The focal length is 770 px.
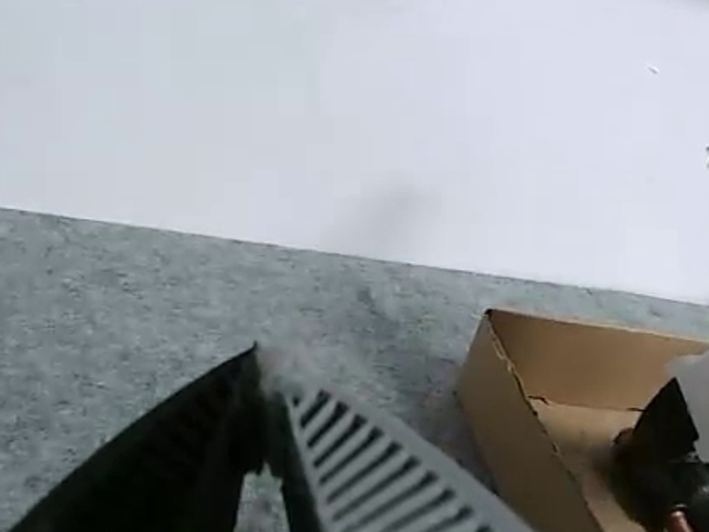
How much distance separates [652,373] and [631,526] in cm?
9.1

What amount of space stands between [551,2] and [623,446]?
0.247 meters

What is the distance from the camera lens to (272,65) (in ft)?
1.406

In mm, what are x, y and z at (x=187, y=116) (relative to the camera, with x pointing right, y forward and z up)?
(-95, 432, 86)

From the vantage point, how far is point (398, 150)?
474mm

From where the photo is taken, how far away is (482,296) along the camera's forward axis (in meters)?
0.509

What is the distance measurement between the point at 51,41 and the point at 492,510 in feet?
1.246

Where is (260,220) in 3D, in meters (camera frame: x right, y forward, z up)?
(-0.059, 0.477, 0.029)

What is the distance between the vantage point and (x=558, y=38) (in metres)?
0.459

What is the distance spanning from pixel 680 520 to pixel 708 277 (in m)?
0.281

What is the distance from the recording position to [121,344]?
36.0 centimetres

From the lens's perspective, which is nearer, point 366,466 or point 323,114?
point 366,466

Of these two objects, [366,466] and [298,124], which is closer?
[366,466]

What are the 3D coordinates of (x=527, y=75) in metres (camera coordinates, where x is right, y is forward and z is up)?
(0.104, 0.467, 0.115)

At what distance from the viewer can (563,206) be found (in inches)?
20.56

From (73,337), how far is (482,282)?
0.278 meters

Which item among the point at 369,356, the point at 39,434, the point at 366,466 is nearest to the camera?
the point at 366,466

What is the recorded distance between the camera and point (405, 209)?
49.7cm

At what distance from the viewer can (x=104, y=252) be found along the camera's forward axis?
42.3cm

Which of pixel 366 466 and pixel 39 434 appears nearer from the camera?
pixel 366 466

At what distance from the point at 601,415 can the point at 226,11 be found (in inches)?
11.62

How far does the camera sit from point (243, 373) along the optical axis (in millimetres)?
126

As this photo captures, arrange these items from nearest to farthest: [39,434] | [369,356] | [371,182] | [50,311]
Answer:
[39,434] < [50,311] < [369,356] < [371,182]
